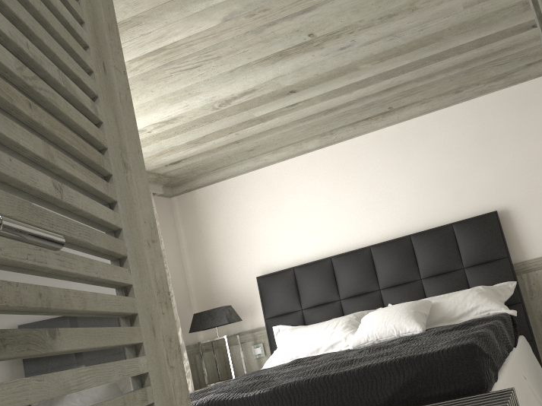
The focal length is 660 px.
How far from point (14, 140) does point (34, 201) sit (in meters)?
0.12

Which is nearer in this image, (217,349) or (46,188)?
(46,188)

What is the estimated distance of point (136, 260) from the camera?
5.34ft

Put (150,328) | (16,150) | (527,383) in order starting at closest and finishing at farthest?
(16,150) → (150,328) → (527,383)

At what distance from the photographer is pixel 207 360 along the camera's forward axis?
6.86m

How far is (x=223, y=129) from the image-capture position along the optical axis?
222 inches

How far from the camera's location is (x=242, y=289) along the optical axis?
6.77m

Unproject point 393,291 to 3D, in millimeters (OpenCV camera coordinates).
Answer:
(1117, 808, 6000)

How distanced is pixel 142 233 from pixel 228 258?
5.15 meters

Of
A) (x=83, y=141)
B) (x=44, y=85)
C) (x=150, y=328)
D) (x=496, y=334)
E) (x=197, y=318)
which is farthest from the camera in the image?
(x=197, y=318)

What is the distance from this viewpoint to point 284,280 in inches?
254

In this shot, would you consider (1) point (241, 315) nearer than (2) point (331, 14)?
No

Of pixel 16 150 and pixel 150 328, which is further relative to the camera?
pixel 150 328

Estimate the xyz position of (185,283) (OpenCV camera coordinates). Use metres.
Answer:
(-0.87, 0.83, 7.03)

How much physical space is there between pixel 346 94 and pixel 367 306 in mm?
1971

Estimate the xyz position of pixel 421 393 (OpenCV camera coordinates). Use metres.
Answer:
(0.71, 0.90, 3.12)

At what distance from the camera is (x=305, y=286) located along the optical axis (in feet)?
20.9

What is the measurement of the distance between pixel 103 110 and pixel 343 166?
4.94 meters

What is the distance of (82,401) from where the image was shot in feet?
3.79

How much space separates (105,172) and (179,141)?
4197mm

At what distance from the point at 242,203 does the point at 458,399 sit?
13.6 feet

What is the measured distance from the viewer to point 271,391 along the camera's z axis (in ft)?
11.3

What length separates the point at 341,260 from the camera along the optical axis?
626cm
